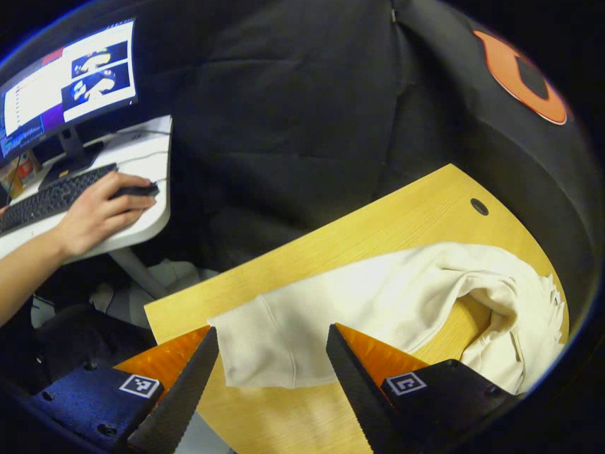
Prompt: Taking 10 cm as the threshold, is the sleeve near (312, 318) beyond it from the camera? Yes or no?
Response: Yes

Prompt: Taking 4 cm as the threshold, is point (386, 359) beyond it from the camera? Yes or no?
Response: Yes

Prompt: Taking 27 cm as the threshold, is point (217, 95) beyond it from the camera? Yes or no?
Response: Yes

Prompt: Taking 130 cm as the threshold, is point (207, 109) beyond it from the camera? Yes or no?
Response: No

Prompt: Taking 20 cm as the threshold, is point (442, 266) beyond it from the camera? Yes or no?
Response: Yes

